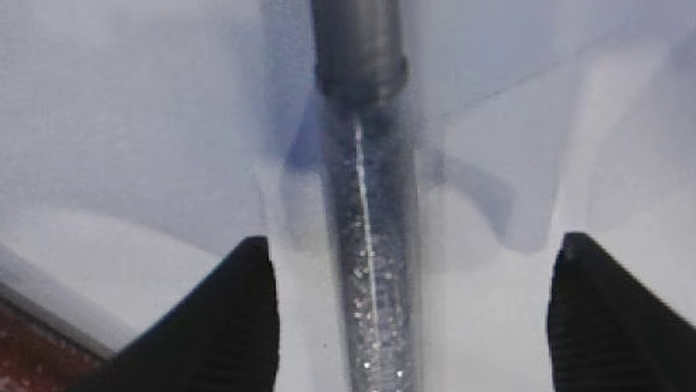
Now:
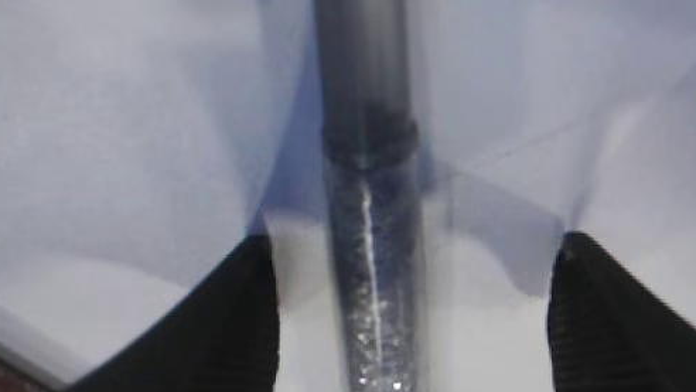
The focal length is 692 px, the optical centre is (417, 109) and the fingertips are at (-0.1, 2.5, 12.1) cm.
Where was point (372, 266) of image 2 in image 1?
[365, 199]
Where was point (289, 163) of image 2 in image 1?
[284, 100]
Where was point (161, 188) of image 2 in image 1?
[160, 129]
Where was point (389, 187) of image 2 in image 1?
[381, 121]
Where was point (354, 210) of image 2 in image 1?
[346, 142]
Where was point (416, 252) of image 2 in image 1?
[408, 187]
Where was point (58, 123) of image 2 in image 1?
[58, 64]
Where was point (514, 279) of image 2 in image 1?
[508, 231]
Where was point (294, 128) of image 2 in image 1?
[288, 65]
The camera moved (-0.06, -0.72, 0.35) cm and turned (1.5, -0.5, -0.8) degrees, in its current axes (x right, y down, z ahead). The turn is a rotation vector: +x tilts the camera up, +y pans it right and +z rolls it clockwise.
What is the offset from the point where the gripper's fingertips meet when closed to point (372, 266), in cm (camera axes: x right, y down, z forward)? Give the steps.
Match in image 1: (365, 199)
Lens distortion: small
With the camera's turn undone = (365, 199) rotated by (-1.5, 0.5, 0.8) degrees = (370, 217)
Parallax in y = 217 - 266 = -49 px
Pixels from centre = 217 - 109 = 108 px
Depth = (focal length × move down - pixels from centre × move ahead) / parallax = (692 × (-0.72) - 108 × 0.35) / (-49) = (-498.24 - 37.8) / (-49) = -536.04 / (-49) = 10.9 cm
Right of the camera = (x - centre x) × depth / focal length = (372 - 417) × 10.9 / 692 = -0.7 cm
Down from the camera = (y - centre y) × depth / focal length = (266 - 109) × 10.9 / 692 = 2.5 cm
Offset = (right, down, depth) - fingertips = (-0.7, 2.5, 10.9) - (-0.1, 2.5, 12.1) = (-0.6, 0.0, -1.2) cm
Would the fingertips close on that exact spot? yes
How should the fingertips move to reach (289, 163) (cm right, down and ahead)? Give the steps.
Match in image 1: (284, 100)
Lens distortion: small
With the camera's turn undone = (284, 100) rotated by (-1.5, 0.5, 0.8) degrees = (290, 116)
Parallax in y = 116 - 163 = -47 px
Pixels from centre = 116 - 109 = 7 px
Depth = (focal length × move down - pixels from centre × move ahead) / parallax = (692 × (-0.72) - 7 × 0.35) / (-47) = (-498.24 - 2.45) / (-47) = -500.69 / (-47) = 10.7 cm
Right of the camera = (x - centre x) × depth / focal length = (289 - 417) × 10.7 / 692 = -2.0 cm
Down from the camera = (y - centre y) × depth / focal length = (163 - 109) × 10.7 / 692 = 0.8 cm
Offset = (right, down, depth) - fingertips = (-2.0, 0.8, 10.7) - (-0.1, 2.5, 12.1) = (-1.9, -1.7, -1.4) cm
Would the fingertips close on that exact spot? no
